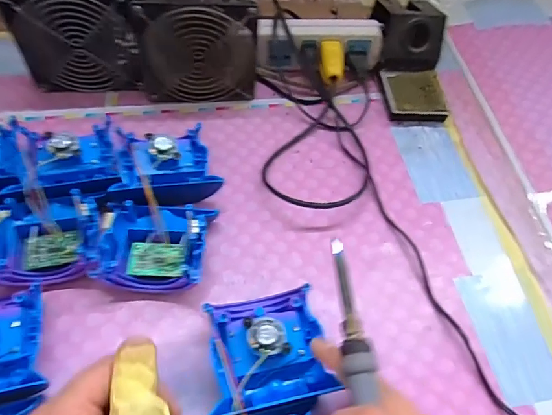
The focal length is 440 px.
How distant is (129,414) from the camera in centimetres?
19.6

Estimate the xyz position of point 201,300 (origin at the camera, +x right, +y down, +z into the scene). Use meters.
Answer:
(-0.063, 0.078, 0.366)

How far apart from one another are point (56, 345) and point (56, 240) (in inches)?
3.36

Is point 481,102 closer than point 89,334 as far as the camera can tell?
No

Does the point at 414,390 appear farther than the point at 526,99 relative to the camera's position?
No

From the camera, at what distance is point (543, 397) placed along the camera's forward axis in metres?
0.337

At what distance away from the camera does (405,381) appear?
336 mm

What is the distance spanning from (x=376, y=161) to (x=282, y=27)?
18.5 cm

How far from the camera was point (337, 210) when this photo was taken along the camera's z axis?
0.427 m

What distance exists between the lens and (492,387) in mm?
338

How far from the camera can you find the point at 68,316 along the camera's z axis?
0.345 metres

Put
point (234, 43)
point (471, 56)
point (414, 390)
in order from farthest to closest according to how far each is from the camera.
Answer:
1. point (471, 56)
2. point (234, 43)
3. point (414, 390)

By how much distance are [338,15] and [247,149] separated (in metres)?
0.280

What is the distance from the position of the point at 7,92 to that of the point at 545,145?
59.4 cm

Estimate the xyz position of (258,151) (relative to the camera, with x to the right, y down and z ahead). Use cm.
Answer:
(-1.9, -5.9, 46.2)

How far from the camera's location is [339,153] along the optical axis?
46.3 centimetres

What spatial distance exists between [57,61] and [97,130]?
0.097m

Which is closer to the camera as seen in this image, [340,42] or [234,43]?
[234,43]

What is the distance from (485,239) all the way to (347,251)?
0.137 meters

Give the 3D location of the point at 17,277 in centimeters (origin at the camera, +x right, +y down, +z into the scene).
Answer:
(-20.1, 5.4, 34.1)

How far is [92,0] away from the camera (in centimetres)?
41.0

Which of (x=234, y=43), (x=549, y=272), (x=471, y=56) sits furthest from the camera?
(x=471, y=56)

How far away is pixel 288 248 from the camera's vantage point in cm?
39.6
